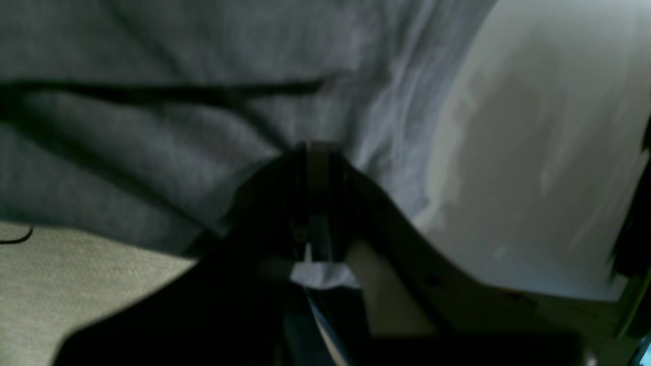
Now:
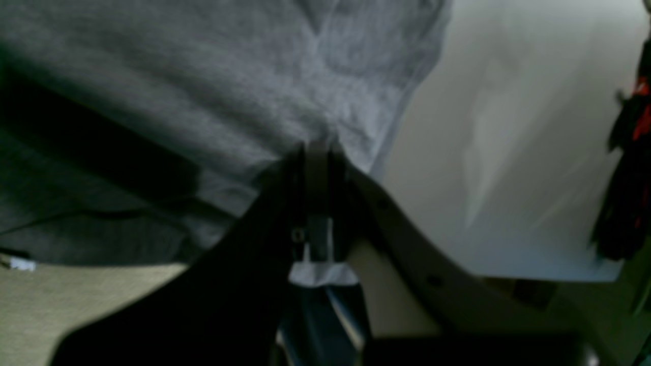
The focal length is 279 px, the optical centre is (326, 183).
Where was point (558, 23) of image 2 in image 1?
out of view
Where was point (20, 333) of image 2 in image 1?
out of view
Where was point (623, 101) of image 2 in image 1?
out of view
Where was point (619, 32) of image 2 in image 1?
out of view
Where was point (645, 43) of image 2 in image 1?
out of view
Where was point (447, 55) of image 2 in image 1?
out of view
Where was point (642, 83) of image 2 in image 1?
out of view
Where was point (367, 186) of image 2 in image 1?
on the gripper
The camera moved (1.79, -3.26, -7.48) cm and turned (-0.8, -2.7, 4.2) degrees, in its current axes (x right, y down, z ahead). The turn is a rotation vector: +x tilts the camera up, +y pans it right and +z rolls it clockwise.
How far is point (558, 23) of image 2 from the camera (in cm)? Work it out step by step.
Same point in image 1: out of view, so can't triangulate
Depth ~ 28.3 cm
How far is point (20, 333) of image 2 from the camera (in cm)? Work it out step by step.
Same point in image 1: out of view, so can't triangulate
Depth ~ 76.2 cm
